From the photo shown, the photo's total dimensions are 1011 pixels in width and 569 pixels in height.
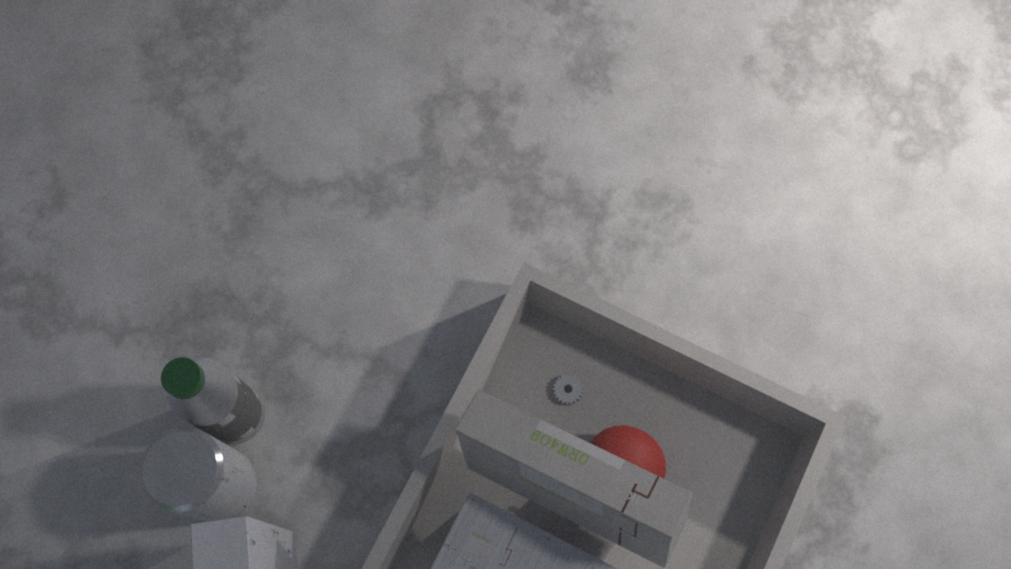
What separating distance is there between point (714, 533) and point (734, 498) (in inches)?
1.41

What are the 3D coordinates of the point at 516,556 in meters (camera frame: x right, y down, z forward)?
(0.009, 0.218, 0.854)

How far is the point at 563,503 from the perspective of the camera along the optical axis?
32.93 inches

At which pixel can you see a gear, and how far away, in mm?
(564, 395), 959 mm

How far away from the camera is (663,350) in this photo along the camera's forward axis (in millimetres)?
923

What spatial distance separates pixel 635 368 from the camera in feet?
3.197

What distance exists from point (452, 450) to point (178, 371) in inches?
10.22

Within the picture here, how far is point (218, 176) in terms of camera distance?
1.036 meters

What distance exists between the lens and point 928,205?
1.021 meters

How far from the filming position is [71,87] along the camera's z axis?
3.493 feet

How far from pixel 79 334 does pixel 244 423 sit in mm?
201

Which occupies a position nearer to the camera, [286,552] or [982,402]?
[286,552]

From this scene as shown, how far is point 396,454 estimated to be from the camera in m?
0.957

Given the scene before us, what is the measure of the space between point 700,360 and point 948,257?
288 mm

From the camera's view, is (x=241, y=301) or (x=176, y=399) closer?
(x=176, y=399)

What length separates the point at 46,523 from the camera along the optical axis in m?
0.942

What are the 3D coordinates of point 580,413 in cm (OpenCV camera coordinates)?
(6.7, 11.7, 96.3)

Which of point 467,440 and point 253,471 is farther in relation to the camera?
point 253,471
